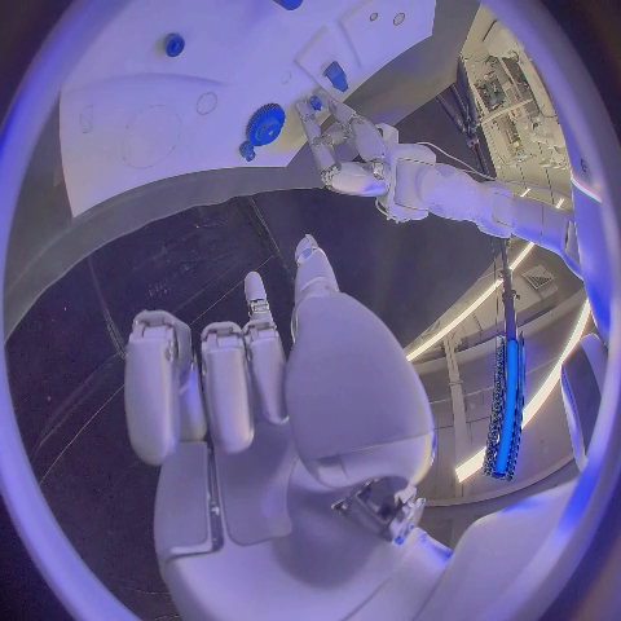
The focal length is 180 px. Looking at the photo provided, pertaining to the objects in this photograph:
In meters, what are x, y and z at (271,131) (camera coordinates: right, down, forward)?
(-0.048, -0.205, 0.197)

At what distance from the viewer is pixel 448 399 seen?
6.108 ft

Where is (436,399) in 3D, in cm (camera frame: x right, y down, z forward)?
(196.2, 106.2, 201.6)

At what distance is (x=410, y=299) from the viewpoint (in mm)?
925

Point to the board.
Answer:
[155, 105]

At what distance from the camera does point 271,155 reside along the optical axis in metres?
0.285

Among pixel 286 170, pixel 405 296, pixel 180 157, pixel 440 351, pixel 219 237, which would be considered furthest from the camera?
pixel 440 351

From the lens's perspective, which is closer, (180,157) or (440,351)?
(180,157)

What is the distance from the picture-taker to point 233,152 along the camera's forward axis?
0.688 ft

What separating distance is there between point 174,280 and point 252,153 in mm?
583

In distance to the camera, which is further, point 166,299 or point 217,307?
point 217,307

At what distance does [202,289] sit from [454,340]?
3.251 metres

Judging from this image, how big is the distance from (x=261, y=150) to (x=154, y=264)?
1.958 feet

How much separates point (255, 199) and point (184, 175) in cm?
80.8

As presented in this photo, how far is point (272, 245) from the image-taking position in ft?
3.162

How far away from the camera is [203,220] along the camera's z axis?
0.708 meters

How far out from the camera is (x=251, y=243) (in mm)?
878

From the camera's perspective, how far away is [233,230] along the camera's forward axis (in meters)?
0.814
